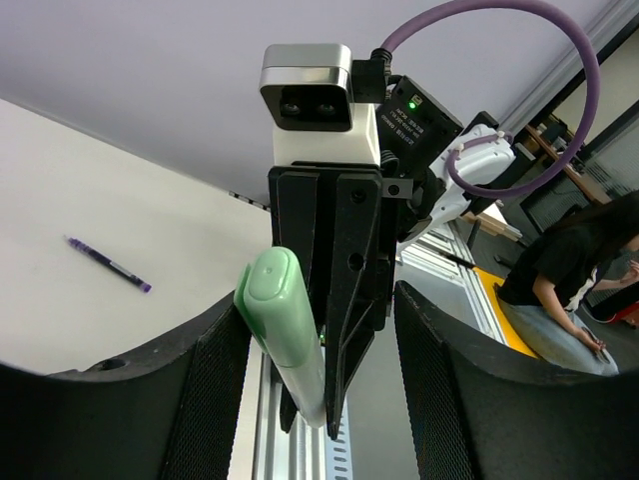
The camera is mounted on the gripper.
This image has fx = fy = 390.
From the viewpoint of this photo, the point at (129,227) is 55.1 cm away.
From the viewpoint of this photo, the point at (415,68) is 65.0 cm away.
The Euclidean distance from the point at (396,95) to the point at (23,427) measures 25.9 cm.
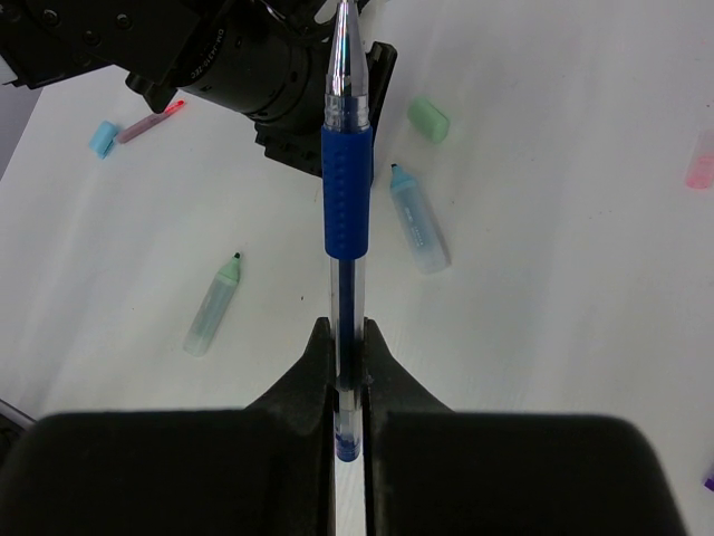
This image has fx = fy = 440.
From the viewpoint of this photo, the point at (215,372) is 39.8 cm away.
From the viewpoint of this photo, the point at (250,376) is 38.3 cm away.
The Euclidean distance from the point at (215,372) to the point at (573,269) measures 31.2 cm.
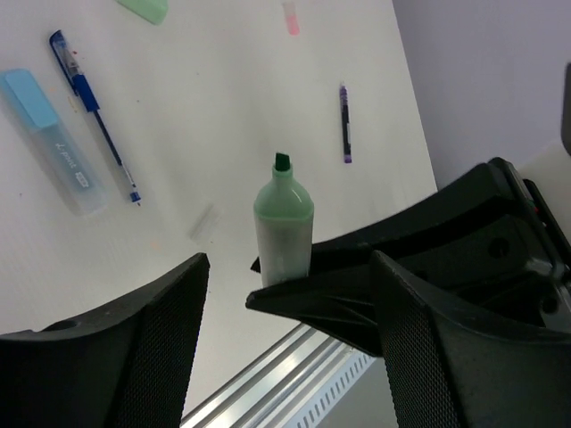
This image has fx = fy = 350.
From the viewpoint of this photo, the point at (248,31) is 41.4 cm away.
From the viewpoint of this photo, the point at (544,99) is 59.0 cm away.
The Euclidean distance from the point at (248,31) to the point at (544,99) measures 51.5 cm.
